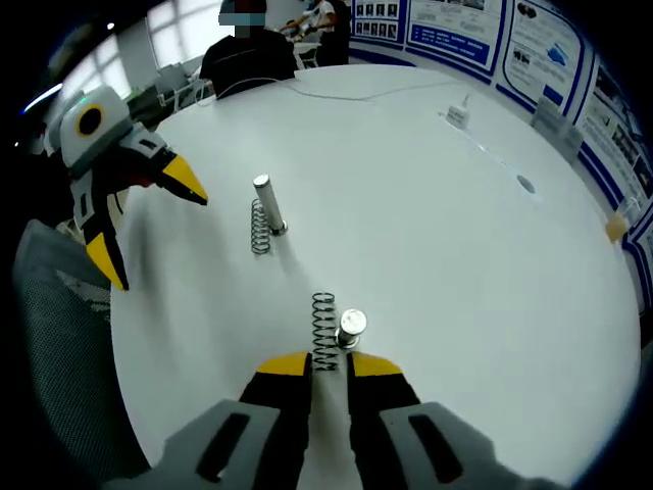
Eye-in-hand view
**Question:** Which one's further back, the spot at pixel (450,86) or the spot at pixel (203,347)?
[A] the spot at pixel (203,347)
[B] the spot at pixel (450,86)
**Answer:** [B] the spot at pixel (450,86)

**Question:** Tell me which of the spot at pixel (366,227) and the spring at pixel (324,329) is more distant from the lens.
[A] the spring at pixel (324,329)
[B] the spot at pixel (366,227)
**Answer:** [B] the spot at pixel (366,227)

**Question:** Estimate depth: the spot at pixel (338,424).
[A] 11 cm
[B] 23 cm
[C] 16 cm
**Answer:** [A] 11 cm

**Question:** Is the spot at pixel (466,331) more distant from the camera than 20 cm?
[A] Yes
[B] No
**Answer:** [B] No

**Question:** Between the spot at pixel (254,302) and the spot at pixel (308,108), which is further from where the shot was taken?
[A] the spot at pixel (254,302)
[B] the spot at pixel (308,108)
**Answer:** [B] the spot at pixel (308,108)

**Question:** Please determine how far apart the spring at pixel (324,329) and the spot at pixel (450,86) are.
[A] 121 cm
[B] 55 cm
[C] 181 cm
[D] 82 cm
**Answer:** [D] 82 cm

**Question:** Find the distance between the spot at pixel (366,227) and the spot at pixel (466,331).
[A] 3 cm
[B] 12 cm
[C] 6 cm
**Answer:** [B] 12 cm

